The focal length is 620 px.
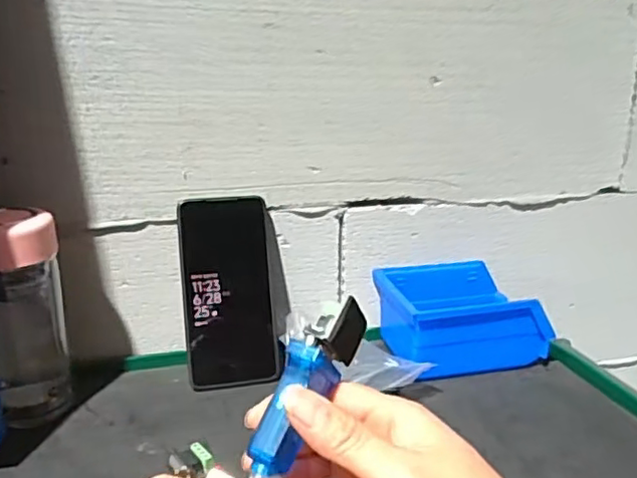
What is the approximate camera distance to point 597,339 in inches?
38.39

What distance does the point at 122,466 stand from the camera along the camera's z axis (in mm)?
429

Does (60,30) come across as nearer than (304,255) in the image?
Yes

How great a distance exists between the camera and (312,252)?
579 mm

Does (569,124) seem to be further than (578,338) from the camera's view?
No

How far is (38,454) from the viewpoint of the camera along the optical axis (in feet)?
1.438

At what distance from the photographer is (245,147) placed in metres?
0.538

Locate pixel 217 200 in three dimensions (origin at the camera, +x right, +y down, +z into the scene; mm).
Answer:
(-86, -33, 527)

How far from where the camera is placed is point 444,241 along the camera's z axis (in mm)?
610

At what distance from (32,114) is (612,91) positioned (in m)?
0.542

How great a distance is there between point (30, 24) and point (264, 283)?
275mm

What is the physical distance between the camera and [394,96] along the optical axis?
0.560 meters

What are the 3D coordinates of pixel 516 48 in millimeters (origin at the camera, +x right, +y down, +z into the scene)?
(187, -180, 582)

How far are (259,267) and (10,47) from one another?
26.1 cm

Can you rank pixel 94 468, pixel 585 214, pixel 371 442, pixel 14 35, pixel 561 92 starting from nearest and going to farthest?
pixel 371 442
pixel 94 468
pixel 14 35
pixel 561 92
pixel 585 214

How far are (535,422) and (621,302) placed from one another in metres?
0.556

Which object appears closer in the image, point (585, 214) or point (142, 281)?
point (142, 281)

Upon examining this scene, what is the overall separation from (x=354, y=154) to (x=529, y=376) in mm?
253

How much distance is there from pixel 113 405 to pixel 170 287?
0.359 ft

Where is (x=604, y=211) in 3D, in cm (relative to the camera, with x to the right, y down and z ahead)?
(44.1, -4.3, 94.9)

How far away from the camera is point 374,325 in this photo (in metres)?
0.599

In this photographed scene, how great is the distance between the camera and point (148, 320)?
55.1cm

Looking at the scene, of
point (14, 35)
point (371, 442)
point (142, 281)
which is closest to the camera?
point (371, 442)
